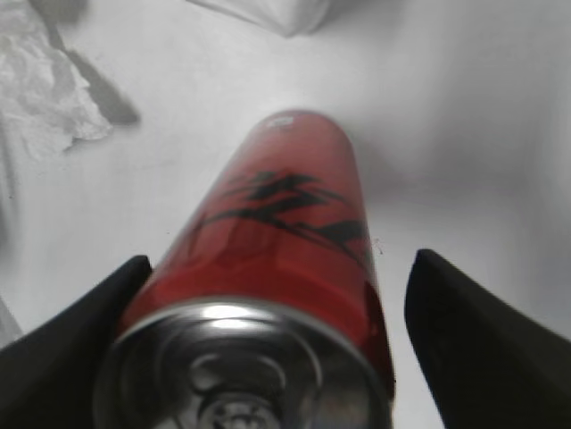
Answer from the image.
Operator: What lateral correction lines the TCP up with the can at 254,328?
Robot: Left by 0.6 centimetres
